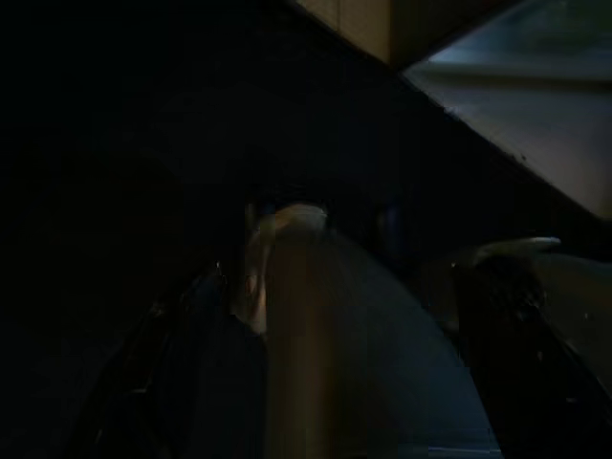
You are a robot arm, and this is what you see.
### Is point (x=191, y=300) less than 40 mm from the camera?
No.

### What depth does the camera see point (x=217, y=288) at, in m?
Around 0.108 m.

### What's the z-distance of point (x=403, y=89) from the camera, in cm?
Around 66.3 cm.

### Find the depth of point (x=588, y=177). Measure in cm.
About 80.3 cm from the camera.

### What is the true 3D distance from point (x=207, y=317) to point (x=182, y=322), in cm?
approx 2.0 cm

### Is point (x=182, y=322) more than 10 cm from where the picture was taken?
No.

